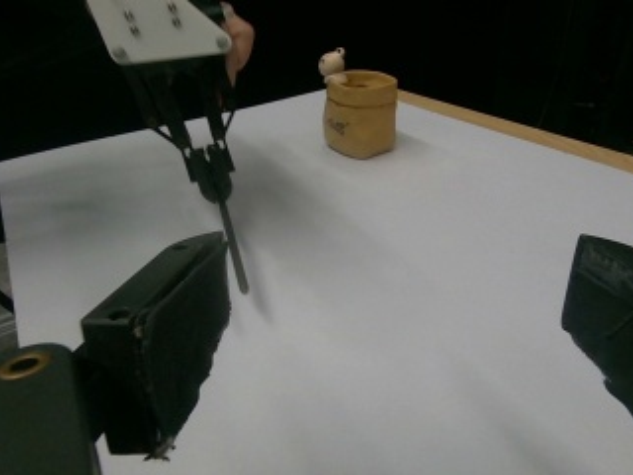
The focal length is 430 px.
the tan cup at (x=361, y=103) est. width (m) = 0.07
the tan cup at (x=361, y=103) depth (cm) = 43
